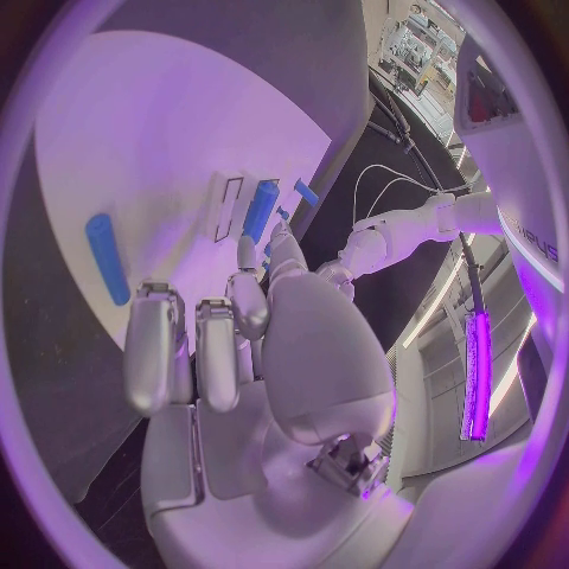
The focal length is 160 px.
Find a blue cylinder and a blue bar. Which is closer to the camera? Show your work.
Blue cylinder: at (267, 192), depth ≈ 14.2 cm
Blue bar: at (299, 186), depth ≈ 23.5 cm
Depths: 14.2 < 23.5
Answer: blue cylinder
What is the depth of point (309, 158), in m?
0.238
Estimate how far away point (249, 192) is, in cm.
13.8
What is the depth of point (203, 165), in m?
0.092
